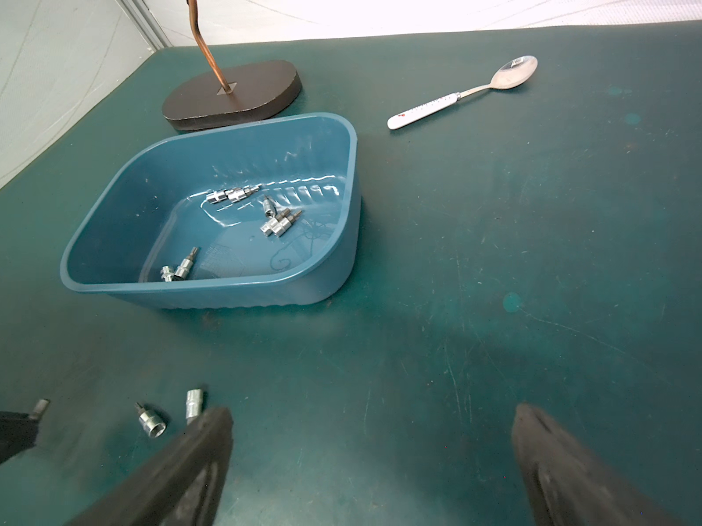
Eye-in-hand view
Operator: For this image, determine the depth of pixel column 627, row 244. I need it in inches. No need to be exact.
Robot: 9
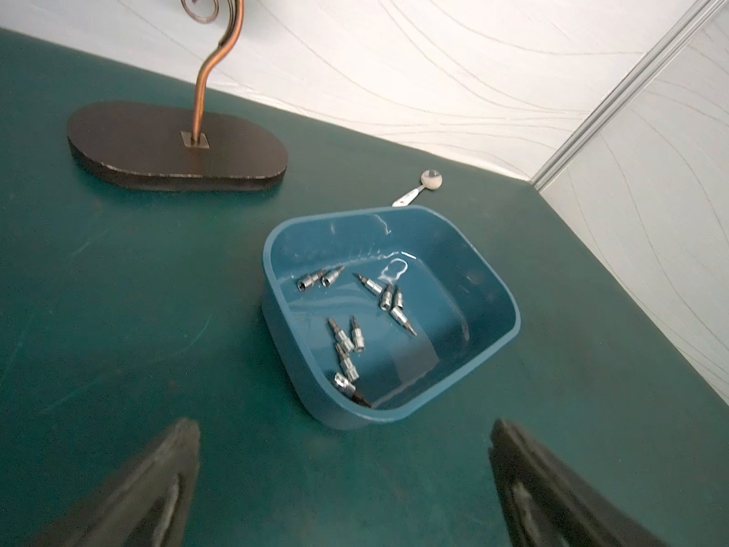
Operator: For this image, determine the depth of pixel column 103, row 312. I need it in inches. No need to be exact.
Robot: 8
